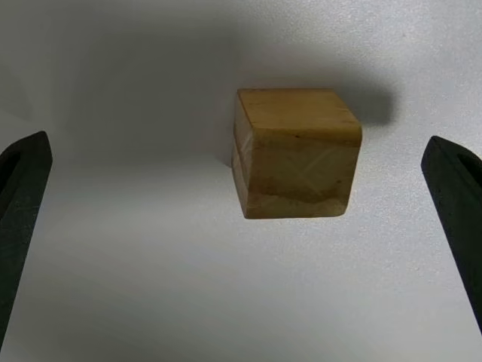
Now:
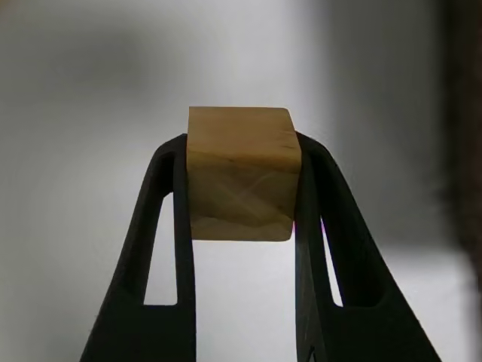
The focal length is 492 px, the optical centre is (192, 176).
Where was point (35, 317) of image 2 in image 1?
[90, 184]
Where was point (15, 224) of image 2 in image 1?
[27, 0]
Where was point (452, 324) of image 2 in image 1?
out of view
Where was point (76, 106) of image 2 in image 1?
out of view
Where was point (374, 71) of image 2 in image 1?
out of view
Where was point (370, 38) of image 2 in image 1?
out of view
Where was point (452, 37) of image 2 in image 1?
out of view
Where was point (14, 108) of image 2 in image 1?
out of view
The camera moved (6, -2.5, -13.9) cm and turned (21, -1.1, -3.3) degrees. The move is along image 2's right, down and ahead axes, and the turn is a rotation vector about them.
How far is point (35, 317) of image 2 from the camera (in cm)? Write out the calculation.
Same point in image 1: (90, 184)
Lens distortion: small
Without the rotation = (90, 184) rotated by (-21, 1.1, 3.3) degrees = (87, 367)
Disparity in x = 87 - 35 = 52 px
Pixels from centre = 87 - 192 = -105 px
Depth = (focal length × move right - pixels from centre × move ahead) / disparity = (492 × 6 - (-105) × (-13.9)) / 52 = (2952 - 1459.5) / 52 = 1492.5 / 52 = 28.7 cm
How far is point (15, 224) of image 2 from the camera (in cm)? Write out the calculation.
Same point in image 1: (27, 0)
Lens distortion: small
Without the rotation = (27, 0) rotated by (-21, 1.1, 3.3) degrees = (52, 179)
Disparity in y = 179 - 224 = -45 px
Pixels from centre = 179 - 176 = 3 px
Depth = (focal length × move down - pixels from centre × move ahead) / disparity = (492 × (-2.5) - 3 × (-13.9)) / (-45) = (-1230 - (-41.7)) / (-45) = -1188.3 / (-45) = 26.4 cm
